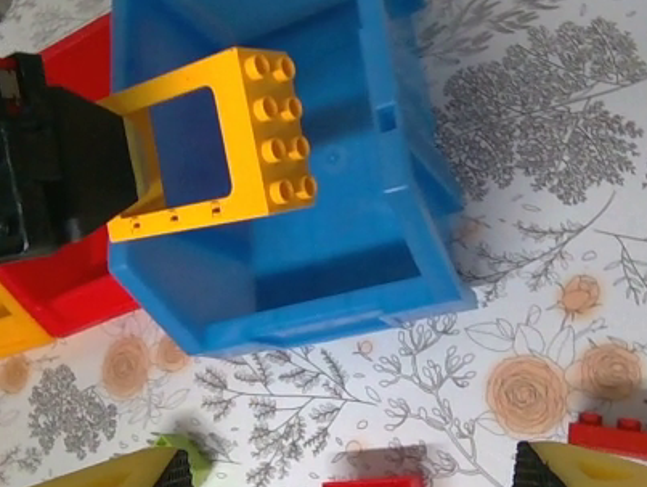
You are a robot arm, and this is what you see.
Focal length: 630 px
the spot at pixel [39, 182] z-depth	0.206 m
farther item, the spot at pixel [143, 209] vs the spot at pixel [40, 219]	The spot at pixel [143, 209]
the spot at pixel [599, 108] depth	0.326 m
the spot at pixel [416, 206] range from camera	0.243 m
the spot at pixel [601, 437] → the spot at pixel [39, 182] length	0.241 m
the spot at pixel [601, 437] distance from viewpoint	0.262 m
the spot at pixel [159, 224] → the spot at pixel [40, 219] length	0.067 m
